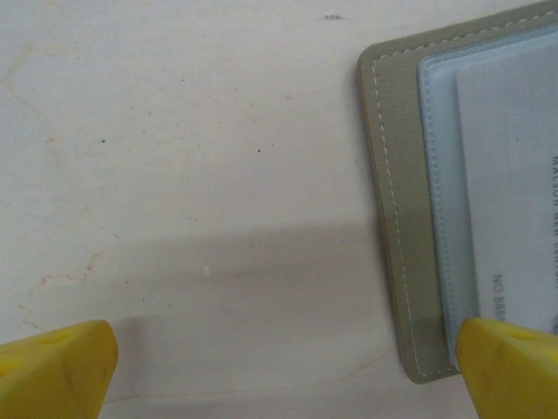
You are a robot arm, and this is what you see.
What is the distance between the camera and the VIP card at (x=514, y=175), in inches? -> ~3.5 in
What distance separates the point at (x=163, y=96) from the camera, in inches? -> ~3.6 in
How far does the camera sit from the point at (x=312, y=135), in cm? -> ~9.3 cm
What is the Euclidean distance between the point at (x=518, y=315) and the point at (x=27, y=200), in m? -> ~0.149 m
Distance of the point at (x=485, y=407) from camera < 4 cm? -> no
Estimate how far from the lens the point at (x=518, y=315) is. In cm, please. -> ~10.2 cm
